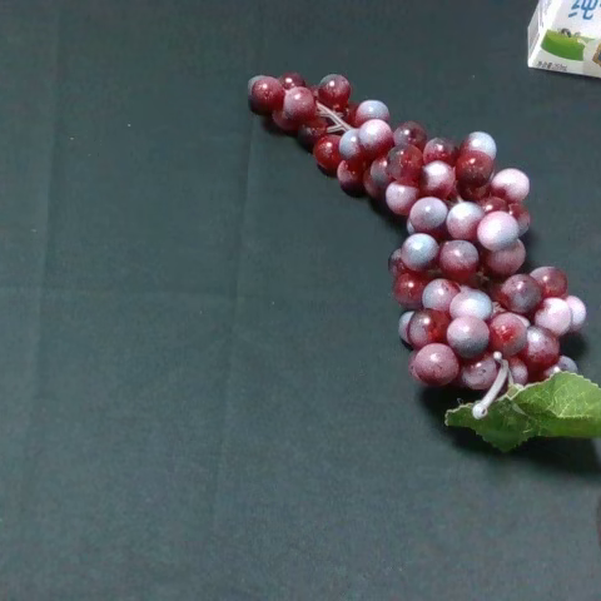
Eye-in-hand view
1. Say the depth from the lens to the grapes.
36.5 centimeters
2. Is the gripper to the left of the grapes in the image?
yep
